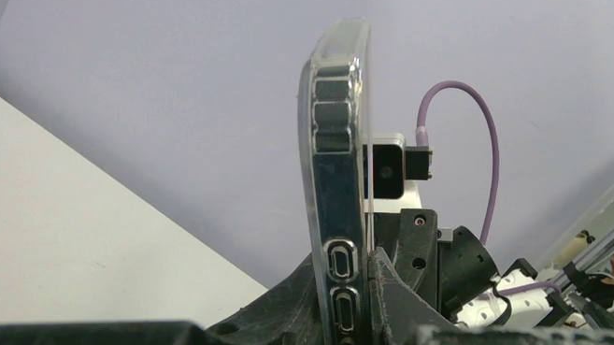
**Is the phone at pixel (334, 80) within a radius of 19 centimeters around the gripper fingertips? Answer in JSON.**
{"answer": true}

